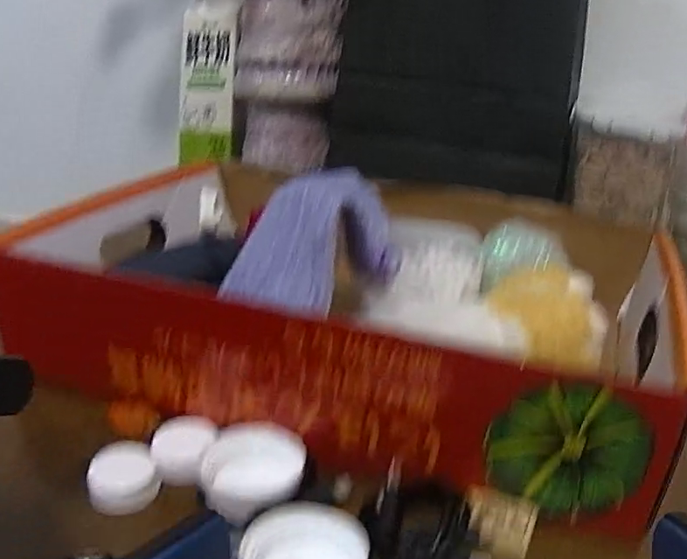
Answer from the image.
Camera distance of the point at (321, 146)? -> Around 759mm
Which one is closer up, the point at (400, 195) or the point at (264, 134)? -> The point at (400, 195)
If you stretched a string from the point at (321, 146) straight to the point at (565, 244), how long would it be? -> Around 417mm
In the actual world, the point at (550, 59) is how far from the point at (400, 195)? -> Around 271mm
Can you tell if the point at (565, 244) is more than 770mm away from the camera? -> No
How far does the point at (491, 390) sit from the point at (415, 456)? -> Around 42mm
